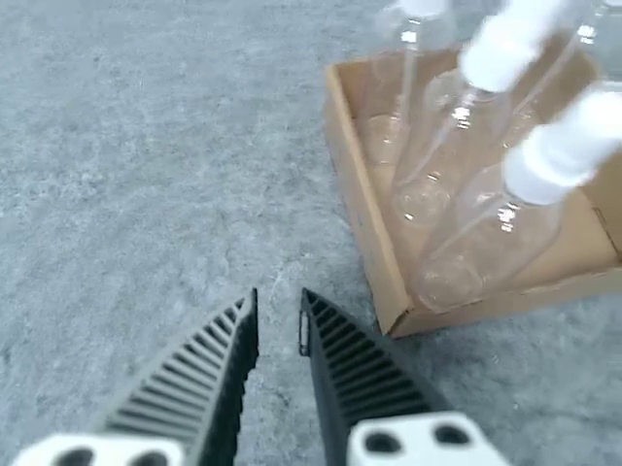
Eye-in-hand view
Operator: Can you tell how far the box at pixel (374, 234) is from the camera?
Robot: Depth: 20.2 cm.
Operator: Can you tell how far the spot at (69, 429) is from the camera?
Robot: Depth: 21.2 cm.
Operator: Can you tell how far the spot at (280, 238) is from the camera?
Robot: Depth: 25.2 cm.
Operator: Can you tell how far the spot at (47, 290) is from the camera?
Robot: Depth: 23.7 cm.
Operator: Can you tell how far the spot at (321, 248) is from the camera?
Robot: Depth: 25.1 cm.
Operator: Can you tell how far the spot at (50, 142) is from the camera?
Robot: Depth: 27.6 cm.
